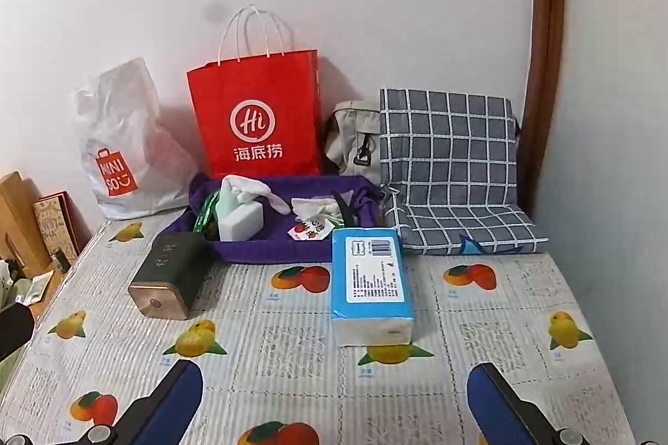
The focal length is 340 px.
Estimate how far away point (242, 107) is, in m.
0.547
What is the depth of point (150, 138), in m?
0.519
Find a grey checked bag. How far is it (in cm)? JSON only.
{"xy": [448, 149], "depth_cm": 54.5}
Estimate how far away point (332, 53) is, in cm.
58.3
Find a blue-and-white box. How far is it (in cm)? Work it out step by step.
Location: (372, 312)
Opposite edges: (331, 287), (407, 285)
Apparent size = sqrt((407 - 331)**2 + (287 - 285)**2) = 76 px
Physical size ~ 8.7 cm
Depth = focal length * physical size / apparent size = 340 * 8.7 / 76 = 38.9 cm
